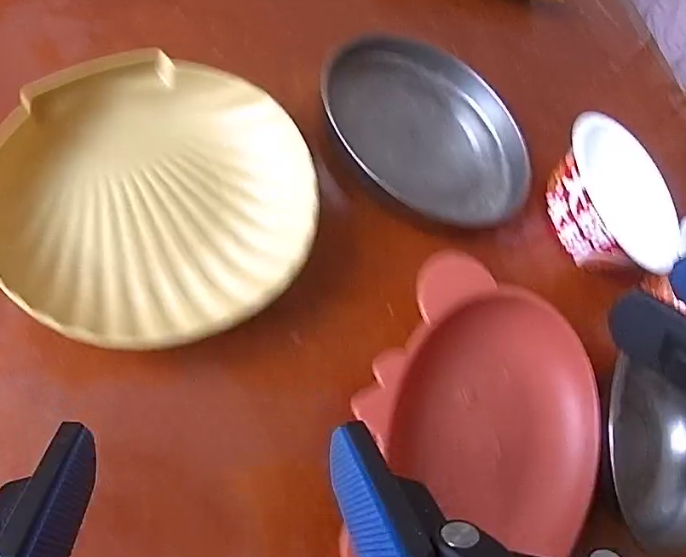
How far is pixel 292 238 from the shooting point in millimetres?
226

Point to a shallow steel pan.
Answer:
(428, 155)

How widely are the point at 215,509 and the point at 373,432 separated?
72 millimetres

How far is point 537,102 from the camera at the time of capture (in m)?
0.381

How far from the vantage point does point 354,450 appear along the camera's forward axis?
0.343 ft

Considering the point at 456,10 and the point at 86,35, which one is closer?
the point at 86,35

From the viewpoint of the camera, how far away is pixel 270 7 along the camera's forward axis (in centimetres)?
31.1

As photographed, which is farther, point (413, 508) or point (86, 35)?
point (86, 35)

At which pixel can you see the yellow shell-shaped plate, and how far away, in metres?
(142, 202), 0.222 metres

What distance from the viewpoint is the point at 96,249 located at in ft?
0.681

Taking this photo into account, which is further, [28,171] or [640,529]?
[640,529]

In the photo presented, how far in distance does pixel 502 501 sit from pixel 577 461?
0.159 ft

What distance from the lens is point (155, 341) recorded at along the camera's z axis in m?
0.190

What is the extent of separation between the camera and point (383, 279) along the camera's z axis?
264 mm

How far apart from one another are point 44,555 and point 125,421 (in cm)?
13.3

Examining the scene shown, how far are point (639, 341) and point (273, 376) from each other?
0.492 ft

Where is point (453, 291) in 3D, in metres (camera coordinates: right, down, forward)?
(0.053, 0.006, 0.243)

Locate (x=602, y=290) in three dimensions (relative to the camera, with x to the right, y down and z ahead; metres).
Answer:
(0.182, 0.007, 0.332)

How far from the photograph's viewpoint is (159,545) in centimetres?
18.1
